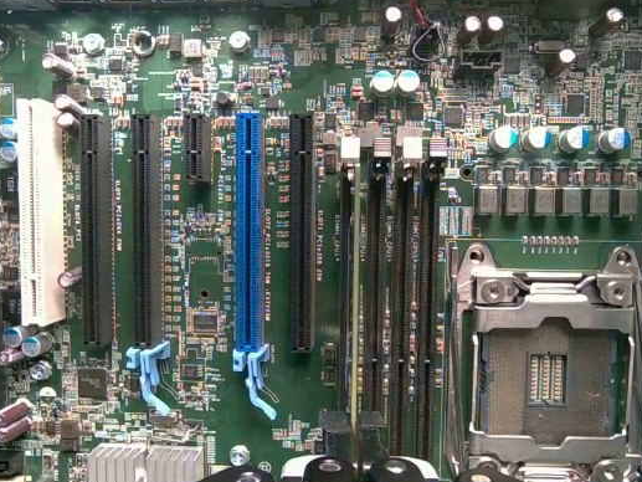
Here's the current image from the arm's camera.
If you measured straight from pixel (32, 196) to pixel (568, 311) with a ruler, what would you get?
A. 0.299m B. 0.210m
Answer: B
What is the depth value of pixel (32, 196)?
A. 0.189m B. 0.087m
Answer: A
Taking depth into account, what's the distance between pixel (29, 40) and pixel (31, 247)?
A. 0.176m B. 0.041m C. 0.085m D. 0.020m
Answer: C
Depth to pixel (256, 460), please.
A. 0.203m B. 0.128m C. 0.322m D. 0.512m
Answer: A
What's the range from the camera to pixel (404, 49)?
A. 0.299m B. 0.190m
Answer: B
